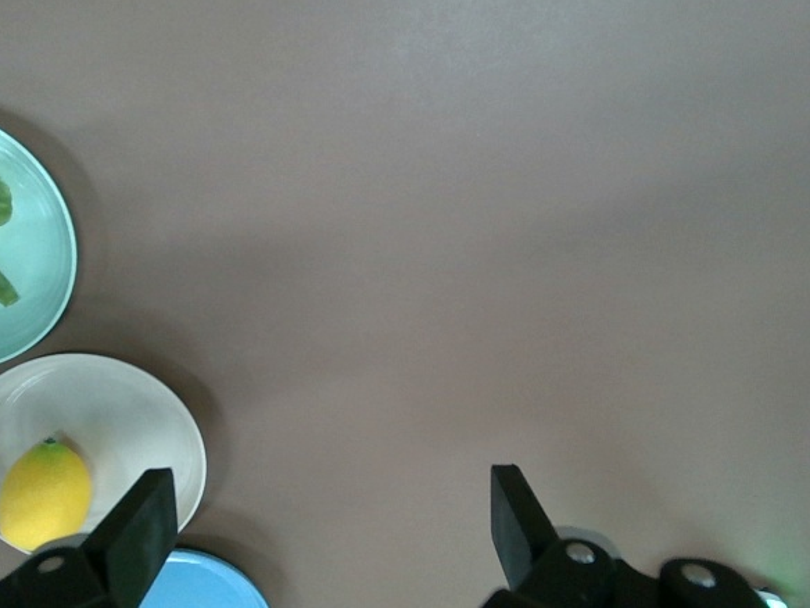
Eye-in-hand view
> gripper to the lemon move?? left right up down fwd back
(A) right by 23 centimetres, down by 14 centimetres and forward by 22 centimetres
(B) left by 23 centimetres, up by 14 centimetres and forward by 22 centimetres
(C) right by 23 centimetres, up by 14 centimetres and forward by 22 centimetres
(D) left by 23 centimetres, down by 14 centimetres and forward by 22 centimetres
D
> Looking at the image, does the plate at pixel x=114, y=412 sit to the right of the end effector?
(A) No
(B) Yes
A
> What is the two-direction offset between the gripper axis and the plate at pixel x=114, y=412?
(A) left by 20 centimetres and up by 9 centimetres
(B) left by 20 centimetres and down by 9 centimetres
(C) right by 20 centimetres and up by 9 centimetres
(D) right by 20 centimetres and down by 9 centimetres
B
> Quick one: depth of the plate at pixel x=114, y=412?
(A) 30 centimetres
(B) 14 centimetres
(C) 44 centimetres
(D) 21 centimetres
C
